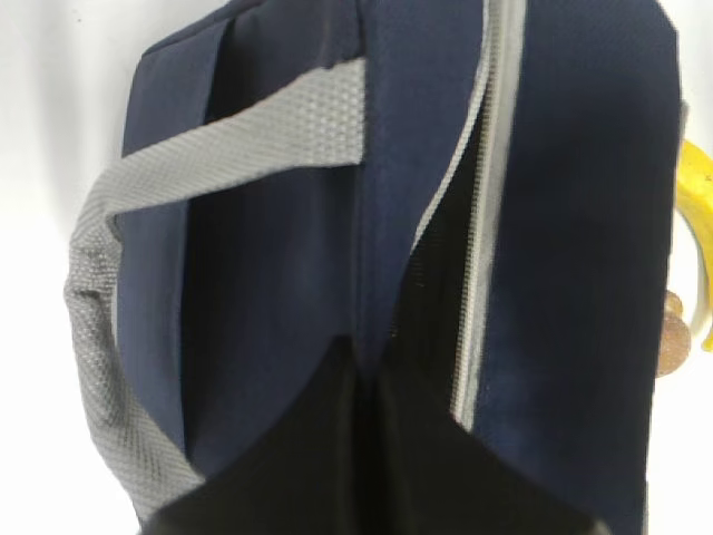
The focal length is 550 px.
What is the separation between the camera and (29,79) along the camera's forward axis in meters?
0.264

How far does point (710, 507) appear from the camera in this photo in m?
0.449

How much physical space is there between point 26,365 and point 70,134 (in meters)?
0.117

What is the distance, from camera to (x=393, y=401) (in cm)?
9.1

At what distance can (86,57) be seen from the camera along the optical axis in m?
0.269

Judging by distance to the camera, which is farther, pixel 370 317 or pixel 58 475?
pixel 58 475

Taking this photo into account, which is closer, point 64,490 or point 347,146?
point 347,146

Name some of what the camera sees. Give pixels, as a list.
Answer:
- open zipper (486, 201)

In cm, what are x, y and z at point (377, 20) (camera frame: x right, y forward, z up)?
(0.4, 10.0, 4.1)

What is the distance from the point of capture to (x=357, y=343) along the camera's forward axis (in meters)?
0.107

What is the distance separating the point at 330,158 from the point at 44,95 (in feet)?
0.740

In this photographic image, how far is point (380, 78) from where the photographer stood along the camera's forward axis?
101mm

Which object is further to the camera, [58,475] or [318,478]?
[58,475]

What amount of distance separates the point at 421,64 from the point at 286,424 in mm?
69

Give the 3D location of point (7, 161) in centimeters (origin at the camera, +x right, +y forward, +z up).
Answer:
(-16.7, 26.5, 4.2)

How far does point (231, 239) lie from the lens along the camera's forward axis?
13.6 cm

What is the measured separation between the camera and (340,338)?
0.383 feet
